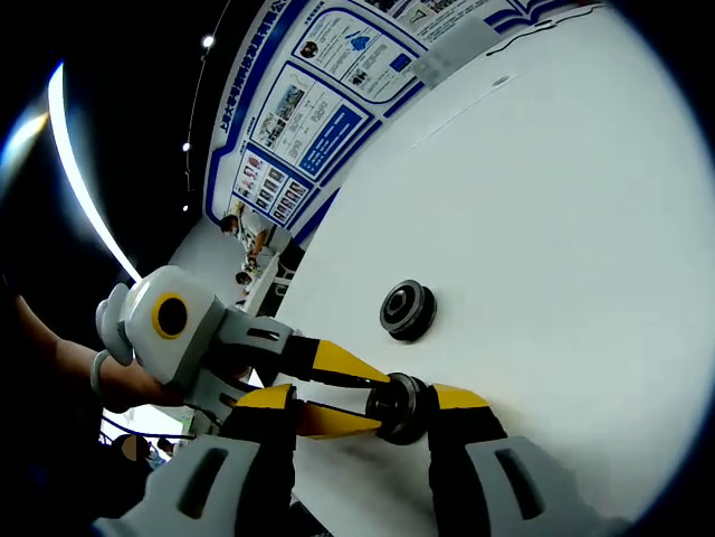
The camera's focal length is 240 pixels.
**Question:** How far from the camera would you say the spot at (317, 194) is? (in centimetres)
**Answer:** 287.1 cm.

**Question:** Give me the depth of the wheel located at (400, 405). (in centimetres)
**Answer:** 11.3 cm.

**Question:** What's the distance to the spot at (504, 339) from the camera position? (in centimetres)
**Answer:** 10.5 cm.

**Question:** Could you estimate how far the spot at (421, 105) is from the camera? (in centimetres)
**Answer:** 66.2 cm.

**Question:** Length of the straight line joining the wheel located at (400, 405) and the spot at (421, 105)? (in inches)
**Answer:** 35.1 in.

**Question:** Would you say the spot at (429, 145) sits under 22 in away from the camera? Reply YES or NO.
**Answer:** YES.

